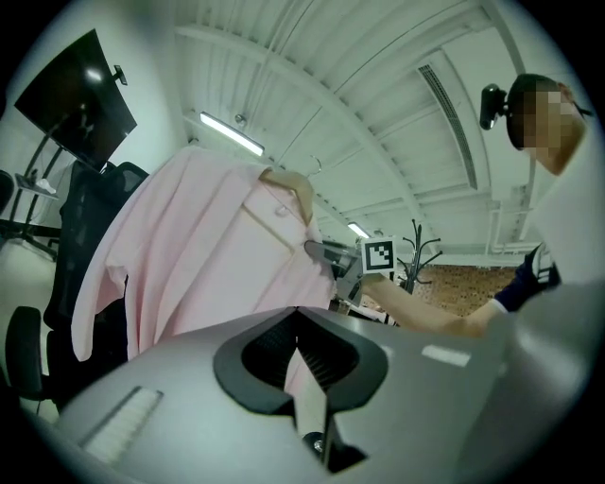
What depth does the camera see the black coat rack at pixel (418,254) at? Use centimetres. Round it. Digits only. 76
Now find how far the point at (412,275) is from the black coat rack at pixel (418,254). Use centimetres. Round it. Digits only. 14
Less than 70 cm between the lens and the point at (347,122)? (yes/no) No.
